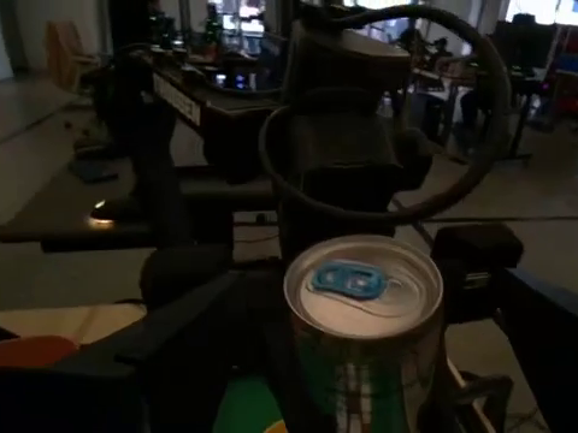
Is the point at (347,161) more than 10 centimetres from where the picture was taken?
Yes.
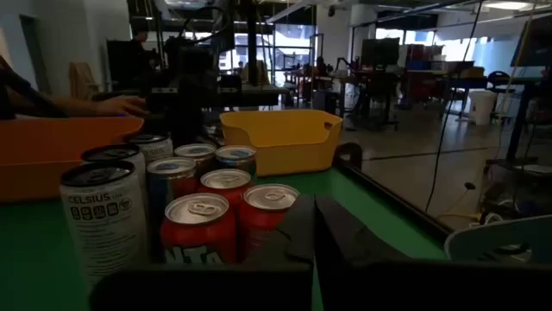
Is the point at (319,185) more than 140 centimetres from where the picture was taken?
No.
